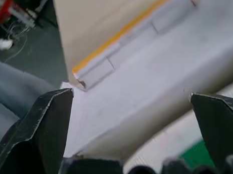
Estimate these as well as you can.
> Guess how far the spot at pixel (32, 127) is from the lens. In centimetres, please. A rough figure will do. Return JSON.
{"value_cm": 6}
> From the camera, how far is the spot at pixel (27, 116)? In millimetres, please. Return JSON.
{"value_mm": 66}
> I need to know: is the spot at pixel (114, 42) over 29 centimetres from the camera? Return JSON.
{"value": false}
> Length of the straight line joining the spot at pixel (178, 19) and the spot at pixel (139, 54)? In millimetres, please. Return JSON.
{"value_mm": 55}
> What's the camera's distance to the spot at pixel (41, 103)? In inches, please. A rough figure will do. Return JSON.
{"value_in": 3}
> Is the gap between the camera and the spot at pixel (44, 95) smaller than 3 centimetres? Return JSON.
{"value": false}
